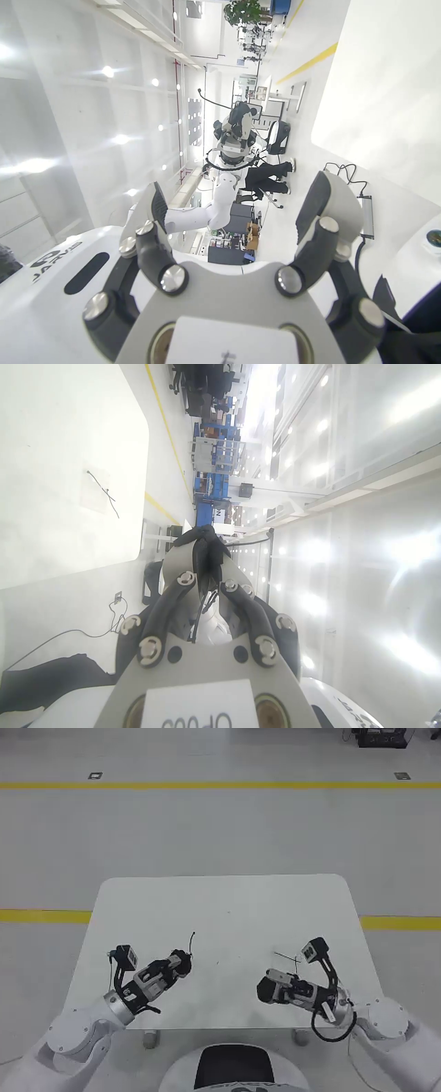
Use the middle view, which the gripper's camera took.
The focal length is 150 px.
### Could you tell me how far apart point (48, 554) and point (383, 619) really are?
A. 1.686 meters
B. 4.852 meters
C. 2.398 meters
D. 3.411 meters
B

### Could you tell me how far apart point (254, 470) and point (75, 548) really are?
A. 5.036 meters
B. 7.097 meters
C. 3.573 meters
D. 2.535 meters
B

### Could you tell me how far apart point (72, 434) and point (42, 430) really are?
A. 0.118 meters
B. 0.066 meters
B

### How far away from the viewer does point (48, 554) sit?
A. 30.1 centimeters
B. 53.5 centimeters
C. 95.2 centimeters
A

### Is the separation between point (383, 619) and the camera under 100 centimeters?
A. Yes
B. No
B

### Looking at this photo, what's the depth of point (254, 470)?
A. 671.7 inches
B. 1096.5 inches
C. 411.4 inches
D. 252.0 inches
D

